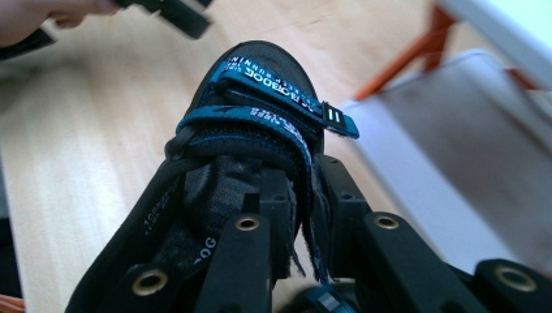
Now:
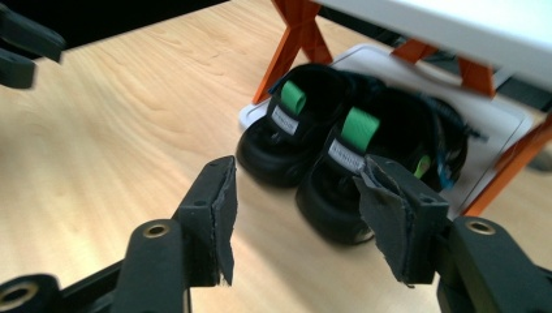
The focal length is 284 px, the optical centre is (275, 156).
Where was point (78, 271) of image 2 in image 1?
hidden
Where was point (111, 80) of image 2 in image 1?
hidden
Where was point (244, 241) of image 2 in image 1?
hidden
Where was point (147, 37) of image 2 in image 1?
out of view
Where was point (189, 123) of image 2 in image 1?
hidden
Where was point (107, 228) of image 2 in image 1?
hidden
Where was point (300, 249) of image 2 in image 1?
hidden
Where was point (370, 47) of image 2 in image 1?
[484, 56]
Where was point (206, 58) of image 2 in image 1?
[305, 21]
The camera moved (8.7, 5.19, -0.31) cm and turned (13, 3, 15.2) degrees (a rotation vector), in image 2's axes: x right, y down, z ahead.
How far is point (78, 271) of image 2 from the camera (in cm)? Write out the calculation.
Match in image 1: hidden, so can't triangulate
Depth ≈ 21.8 cm
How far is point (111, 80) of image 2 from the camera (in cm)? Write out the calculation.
Match in image 1: hidden, so can't triangulate
Depth ≈ 38.5 cm
